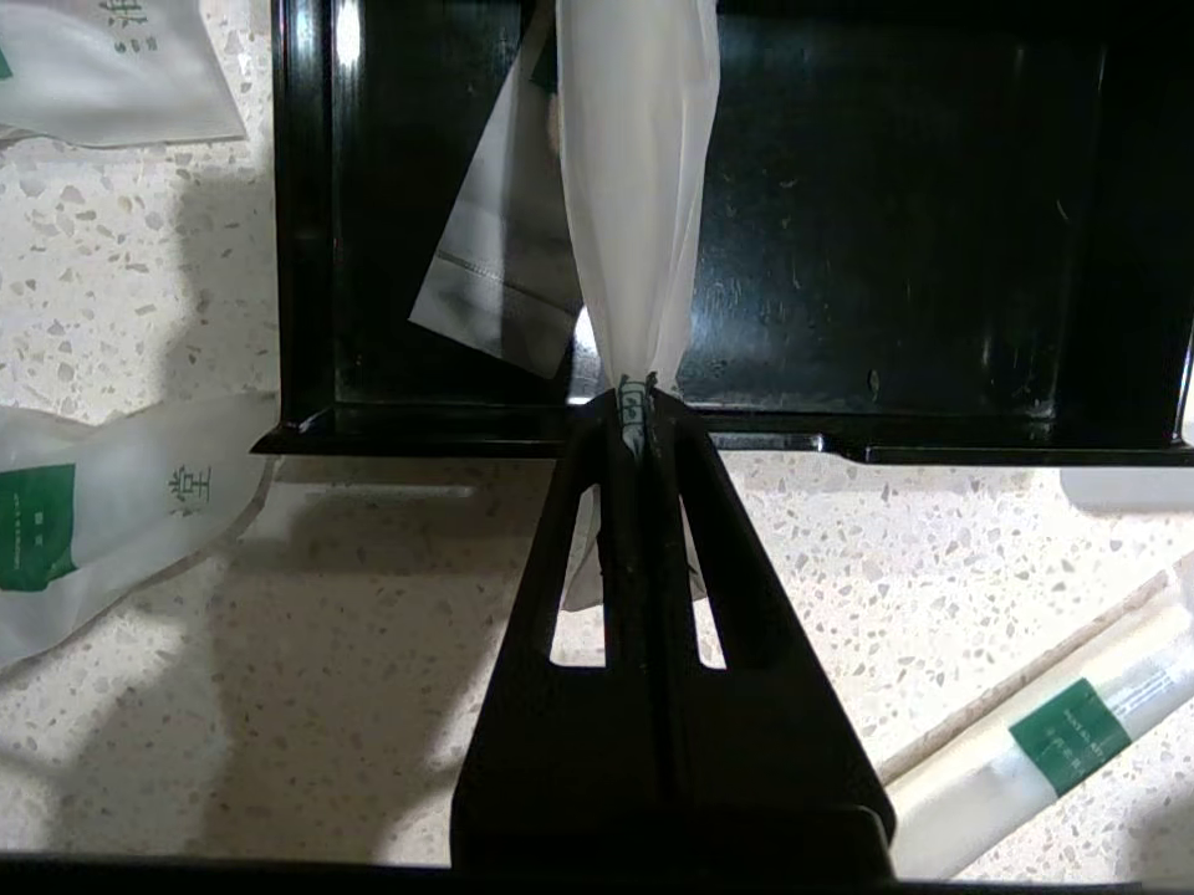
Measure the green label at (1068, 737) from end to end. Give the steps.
Physical size: about 2.8 cm
Endpoints: (1035, 762), (1108, 708)
Size in pixels = sqrt((1108 - 1035)^2 + (762 - 708)^2) = 91 px
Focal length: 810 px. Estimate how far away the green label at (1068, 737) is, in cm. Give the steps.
Distance = focal length * physical size / size in pixels = 810 * 2.8 / 91 = 24.9 cm
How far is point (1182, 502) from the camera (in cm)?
24.9
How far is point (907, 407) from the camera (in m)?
0.218
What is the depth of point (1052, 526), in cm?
24.6
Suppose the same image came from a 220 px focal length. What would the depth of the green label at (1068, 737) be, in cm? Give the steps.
Distance = focal length * physical size / size in pixels = 220 * 2.8 / 91 = 6.8 cm
